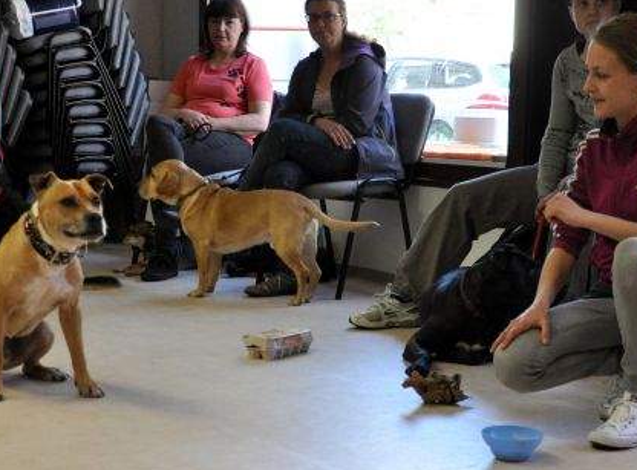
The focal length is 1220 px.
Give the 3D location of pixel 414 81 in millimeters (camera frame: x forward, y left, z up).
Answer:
(5611, -436, 698)

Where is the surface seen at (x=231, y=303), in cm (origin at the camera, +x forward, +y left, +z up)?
(470, 33, -27)

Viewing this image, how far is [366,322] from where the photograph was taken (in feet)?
13.8

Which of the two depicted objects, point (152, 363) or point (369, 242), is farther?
point (369, 242)

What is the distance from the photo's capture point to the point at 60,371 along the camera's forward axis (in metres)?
3.42

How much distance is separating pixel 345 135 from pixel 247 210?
1.68 feet

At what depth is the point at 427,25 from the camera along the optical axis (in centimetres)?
549

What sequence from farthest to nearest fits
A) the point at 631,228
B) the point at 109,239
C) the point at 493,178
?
the point at 109,239
the point at 493,178
the point at 631,228

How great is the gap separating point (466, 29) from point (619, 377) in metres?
2.61

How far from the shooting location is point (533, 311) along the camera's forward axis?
2865 millimetres

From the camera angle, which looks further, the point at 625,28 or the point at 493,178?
the point at 493,178

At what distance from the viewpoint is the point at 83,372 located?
10.5 feet

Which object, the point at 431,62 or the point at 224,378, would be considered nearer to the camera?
the point at 224,378

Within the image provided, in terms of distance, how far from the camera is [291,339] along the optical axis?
373 cm

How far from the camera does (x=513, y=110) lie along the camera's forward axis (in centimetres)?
457

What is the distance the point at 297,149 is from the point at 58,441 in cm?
237

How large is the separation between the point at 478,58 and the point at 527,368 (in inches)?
102

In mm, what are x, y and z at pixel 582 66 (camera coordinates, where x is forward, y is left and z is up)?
(3978, -851, 542)

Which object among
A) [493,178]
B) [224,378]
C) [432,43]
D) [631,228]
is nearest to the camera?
[631,228]

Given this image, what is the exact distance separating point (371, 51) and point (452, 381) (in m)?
2.20

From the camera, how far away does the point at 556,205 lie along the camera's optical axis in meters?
2.92

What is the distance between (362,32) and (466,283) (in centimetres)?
231

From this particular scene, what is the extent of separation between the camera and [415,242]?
4191 mm
